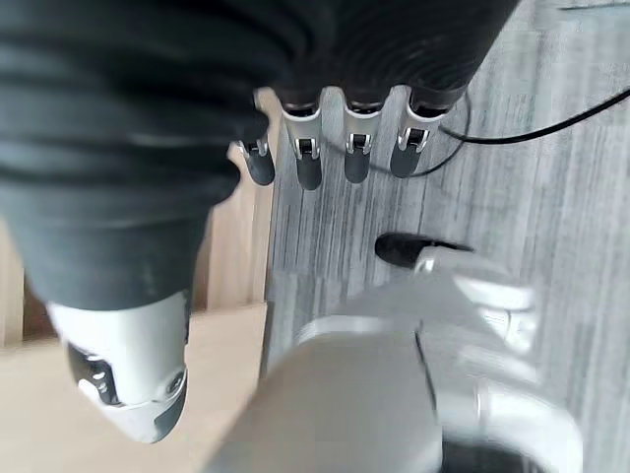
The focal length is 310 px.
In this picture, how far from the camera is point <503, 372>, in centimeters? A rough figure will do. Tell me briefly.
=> Point <503, 372> sits 13 cm from the camera.
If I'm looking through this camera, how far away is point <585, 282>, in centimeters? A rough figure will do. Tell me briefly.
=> The camera sees point <585, 282> at a depth of 50 cm.
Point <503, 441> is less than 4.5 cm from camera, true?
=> No
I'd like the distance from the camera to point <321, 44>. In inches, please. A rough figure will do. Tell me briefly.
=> The distance between the lens and point <321, 44> is 2 in.
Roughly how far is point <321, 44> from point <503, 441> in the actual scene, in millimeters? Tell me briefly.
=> The distance of point <321, 44> from point <503, 441> is about 137 mm.
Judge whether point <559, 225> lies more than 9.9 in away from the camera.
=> Yes
